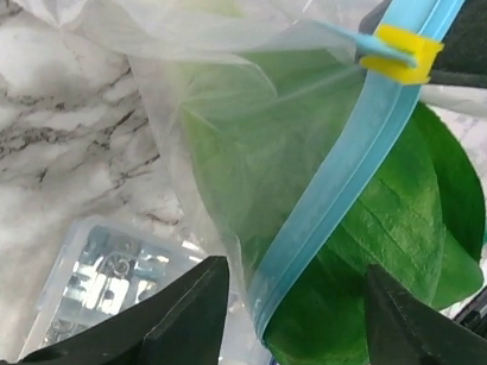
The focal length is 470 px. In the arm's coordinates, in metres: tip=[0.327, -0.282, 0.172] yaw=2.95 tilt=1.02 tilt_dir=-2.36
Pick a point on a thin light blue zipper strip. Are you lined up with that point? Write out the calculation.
Thin light blue zipper strip: pixel (425, 4)
Spot straight below the gripper: (122, 233)
Gap right in the image ~ -0.002 m
Gap up in the image ~ 0.071 m
Image right, in the arm's axes = (cos(yaw), sin(yaw)) = (cos(2.95), sin(2.95)) = (-0.982, 0.190)
Image up, in the arm's axes = (-sin(yaw), cos(yaw)) = (-0.190, -0.982)
Move = gap right * image right + gap up * image up = -0.002 * (-0.982, 0.190) + 0.071 * (-0.190, -0.982) = (-0.012, -0.070) m
Target = tip + move = (0.327, -0.282) + (-0.012, -0.070) = (0.315, -0.352) m
Length of the move = sqrt((-0.012)**2 + (-0.070)**2) = 0.071 m
Lined up (within 0.02 m)? 0.071 >= 0.02, so no
